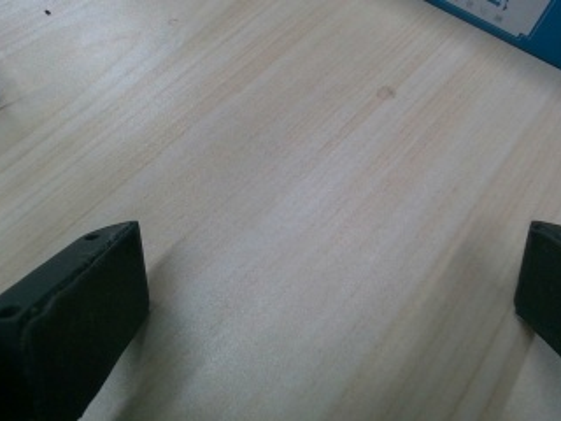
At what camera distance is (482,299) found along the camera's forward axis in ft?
0.313

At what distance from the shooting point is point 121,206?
10.9 centimetres

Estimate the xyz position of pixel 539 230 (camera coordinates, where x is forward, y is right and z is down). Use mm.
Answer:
(75, 53, 4)

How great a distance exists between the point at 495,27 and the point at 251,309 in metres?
0.132

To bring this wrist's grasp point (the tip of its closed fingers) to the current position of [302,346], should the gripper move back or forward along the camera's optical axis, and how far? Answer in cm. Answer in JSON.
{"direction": "back", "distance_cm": 2.2}

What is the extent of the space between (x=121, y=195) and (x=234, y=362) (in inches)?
2.24

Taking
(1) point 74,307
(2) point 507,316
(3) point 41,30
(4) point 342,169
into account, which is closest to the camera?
(1) point 74,307

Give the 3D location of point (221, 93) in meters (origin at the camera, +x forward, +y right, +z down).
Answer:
(0.128, -0.019, -0.039)

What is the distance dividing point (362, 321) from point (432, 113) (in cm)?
7.3

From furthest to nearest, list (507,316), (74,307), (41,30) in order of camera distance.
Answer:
1. (41,30)
2. (507,316)
3. (74,307)

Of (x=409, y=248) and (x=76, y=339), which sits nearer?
(x=76, y=339)

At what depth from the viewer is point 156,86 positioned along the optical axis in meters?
0.130

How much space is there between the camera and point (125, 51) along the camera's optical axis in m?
0.138

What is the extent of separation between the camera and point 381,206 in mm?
108

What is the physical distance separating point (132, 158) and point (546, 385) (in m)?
0.125

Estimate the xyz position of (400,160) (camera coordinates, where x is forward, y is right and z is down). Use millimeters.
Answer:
(115, 37, -15)

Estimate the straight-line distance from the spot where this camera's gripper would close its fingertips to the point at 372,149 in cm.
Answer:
3.0

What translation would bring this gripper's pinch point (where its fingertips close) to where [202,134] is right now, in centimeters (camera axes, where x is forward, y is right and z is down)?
(0.7, -3.8, -3.1)

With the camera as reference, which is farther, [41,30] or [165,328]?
[41,30]

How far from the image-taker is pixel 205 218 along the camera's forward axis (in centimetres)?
10.7

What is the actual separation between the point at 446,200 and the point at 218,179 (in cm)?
6.7

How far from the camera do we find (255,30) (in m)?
0.142

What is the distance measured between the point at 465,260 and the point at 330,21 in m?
0.100

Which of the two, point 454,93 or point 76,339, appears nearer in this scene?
point 76,339

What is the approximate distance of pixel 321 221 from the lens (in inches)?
4.17

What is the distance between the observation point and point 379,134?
0.119 meters

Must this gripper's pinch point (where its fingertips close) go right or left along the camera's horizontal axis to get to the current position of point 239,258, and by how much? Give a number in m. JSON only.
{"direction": "left", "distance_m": 0.024}
